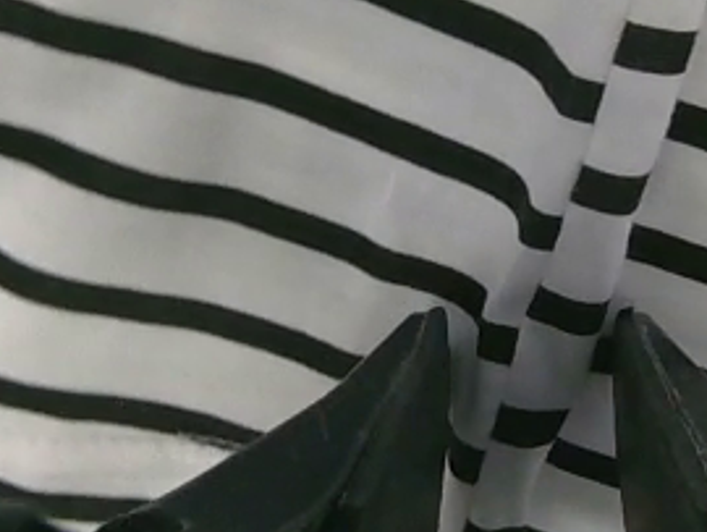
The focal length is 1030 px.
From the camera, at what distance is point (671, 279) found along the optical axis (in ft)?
0.455

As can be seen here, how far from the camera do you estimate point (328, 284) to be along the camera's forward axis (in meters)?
0.158

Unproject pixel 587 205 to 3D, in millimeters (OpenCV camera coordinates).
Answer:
(32, -8, 137)

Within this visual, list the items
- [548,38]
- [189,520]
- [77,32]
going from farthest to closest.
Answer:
[77,32]
[548,38]
[189,520]

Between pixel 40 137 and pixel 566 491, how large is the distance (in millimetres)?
96

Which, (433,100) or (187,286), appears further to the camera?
(187,286)

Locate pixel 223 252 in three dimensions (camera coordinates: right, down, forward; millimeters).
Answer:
(-19, -2, 162)

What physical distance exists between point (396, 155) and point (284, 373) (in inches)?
1.64

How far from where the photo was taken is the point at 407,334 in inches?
5.25

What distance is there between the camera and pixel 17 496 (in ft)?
0.624

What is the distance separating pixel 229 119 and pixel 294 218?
17 mm

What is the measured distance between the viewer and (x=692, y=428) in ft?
0.310

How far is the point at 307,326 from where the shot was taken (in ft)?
0.532

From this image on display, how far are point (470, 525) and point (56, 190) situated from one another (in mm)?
82

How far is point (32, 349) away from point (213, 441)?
3.3 centimetres

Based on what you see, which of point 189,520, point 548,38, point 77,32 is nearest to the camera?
point 189,520

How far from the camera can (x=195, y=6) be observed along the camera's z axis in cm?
14.6

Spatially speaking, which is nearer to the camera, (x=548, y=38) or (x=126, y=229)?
(x=548, y=38)

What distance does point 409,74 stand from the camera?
0.461 feet

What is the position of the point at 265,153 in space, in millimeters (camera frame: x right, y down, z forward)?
(-12, -16, 153)

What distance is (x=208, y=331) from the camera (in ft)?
0.553

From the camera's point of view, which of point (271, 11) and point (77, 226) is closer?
point (271, 11)

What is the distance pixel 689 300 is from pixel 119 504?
10.4 cm
